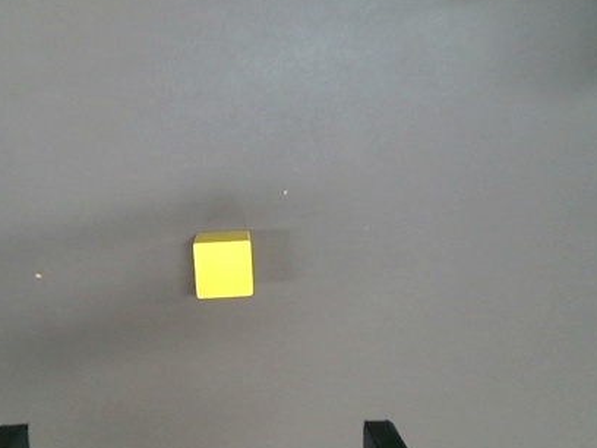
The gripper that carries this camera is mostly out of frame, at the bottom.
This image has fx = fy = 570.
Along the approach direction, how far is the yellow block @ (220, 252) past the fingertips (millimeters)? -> 328
